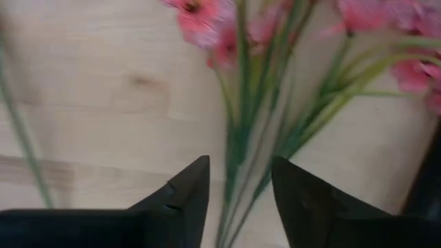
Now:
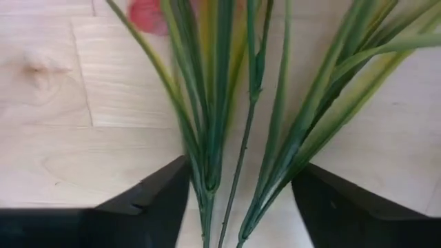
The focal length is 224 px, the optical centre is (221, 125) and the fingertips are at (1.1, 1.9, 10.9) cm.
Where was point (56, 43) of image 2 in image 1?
[159, 67]
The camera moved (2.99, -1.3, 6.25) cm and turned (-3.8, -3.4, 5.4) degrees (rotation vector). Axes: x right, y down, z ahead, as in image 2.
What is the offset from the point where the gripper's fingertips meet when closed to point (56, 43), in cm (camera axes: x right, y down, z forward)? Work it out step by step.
Match in image 1: (159, 67)
Lens distortion: small
Corrected for the turn = (159, 67) rotated by (3.8, 3.4, -5.4) degrees = (166, 57)
Parallax in x = 166 - 56 = 110 px
Pixels from centre = 166 - 221 = -55 px
Depth = (focal length * move right - pixels from centre * move ahead) / parallax = (224 * 2.99 - (-55) * 6.25) / 110 = (669.76 - (-343.75)) / 110 = 1013.51 / 110 = 9.2 cm
Right of the camera = (x - centre x) * depth / focal length = (56 - 221) * 9.2 / 224 = -6.8 cm
Down from the camera = (y - centre y) * depth / focal length = (43 - 125) * 9.2 / 224 = -3.4 cm
Offset = (right, down, depth) - fingertips = (-6.8, -3.4, 9.2) - (1.1, 1.9, 10.9) = (-7.9, -5.3, -1.7) cm
If I closed now, would that point be between the fingertips? no
